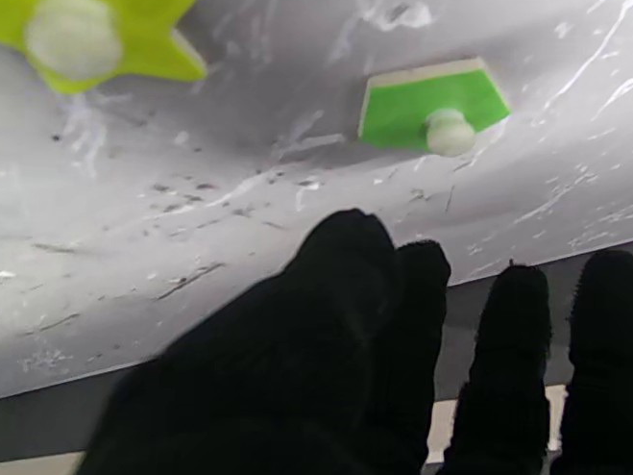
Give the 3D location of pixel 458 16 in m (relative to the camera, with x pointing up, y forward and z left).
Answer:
(0.048, 0.110, -0.031)

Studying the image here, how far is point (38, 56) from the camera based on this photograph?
0.102m

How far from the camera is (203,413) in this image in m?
0.059

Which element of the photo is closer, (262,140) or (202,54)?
(202,54)

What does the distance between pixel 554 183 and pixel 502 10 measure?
0.112 meters

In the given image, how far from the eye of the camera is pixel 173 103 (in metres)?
0.135

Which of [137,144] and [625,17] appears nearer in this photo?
[625,17]

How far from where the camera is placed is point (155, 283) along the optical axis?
0.885ft

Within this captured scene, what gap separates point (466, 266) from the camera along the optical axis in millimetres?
315

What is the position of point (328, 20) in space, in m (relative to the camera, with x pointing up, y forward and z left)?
(0.045, 0.111, -0.003)

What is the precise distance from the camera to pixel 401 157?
16.9 centimetres

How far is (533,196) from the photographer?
0.213 metres

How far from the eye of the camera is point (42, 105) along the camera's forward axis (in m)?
0.133

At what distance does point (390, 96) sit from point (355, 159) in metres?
0.037

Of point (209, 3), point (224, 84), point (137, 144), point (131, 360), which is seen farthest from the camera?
point (131, 360)

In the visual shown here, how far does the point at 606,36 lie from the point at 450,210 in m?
0.109

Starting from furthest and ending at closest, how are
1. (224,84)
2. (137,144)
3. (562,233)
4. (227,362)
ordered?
(562,233), (137,144), (224,84), (227,362)

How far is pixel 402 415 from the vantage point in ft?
0.377

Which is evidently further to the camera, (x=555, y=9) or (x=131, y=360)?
(x=131, y=360)

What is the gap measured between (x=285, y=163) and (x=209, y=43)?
56 millimetres

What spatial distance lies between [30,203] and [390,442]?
0.438ft

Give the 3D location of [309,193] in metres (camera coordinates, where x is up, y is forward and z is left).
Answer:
(0.015, 0.189, 0.001)
